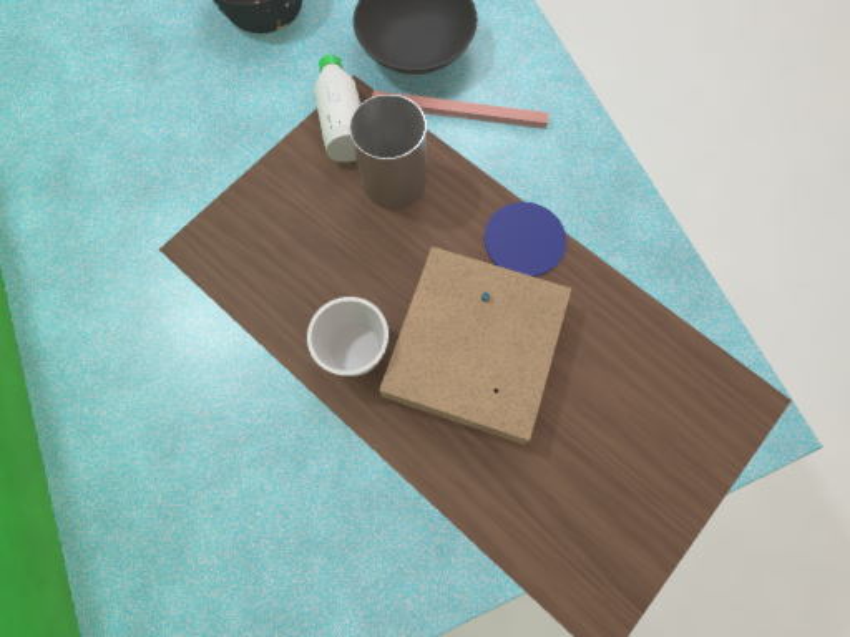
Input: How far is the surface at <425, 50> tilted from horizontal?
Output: 0°
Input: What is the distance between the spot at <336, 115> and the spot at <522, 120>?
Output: 23 cm
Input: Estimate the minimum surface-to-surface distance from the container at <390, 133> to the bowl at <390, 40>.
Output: 9 cm
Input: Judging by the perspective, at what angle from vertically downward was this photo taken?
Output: 18°
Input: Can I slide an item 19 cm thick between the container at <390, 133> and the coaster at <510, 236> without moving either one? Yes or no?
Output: no
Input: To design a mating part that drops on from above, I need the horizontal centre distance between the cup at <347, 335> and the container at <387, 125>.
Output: 22 cm
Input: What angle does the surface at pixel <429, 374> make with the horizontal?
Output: 0°
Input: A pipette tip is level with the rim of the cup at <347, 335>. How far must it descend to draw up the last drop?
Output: 5 cm
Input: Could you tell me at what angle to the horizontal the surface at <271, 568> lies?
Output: 0°
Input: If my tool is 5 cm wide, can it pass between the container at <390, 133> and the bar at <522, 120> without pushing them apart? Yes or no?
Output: yes
